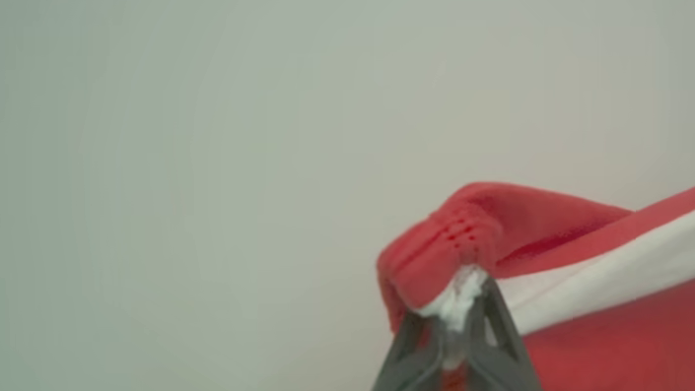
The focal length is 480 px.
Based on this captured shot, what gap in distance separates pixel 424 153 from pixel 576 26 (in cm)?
15.6

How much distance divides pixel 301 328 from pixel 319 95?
0.438 feet

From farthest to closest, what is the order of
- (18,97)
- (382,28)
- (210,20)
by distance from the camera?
1. (382,28)
2. (210,20)
3. (18,97)

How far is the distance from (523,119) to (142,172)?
9.50 inches

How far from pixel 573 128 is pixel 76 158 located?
0.311 m

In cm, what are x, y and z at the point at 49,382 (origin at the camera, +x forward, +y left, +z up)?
(24.2, 14.2, -9.0)

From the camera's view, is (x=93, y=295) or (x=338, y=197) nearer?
(x=93, y=295)

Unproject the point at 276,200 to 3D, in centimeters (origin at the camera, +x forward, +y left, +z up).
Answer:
(27.4, 3.7, -0.3)

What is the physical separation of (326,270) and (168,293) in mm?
83

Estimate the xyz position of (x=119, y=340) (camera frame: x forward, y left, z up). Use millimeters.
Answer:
(252, 112, -73)

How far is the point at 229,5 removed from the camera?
0.268 metres

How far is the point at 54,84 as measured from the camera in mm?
244

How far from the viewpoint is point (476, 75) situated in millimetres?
326

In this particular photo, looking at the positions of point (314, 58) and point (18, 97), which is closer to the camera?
point (18, 97)

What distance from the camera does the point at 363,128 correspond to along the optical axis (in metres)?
0.295

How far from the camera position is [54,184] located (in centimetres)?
24.4

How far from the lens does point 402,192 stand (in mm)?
302

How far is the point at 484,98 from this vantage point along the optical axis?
1.072ft

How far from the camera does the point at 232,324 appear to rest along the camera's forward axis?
0.877ft

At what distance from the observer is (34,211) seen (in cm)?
24.2

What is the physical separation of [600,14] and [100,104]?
1.083ft

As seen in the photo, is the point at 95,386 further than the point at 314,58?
No

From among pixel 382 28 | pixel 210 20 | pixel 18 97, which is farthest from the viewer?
pixel 382 28
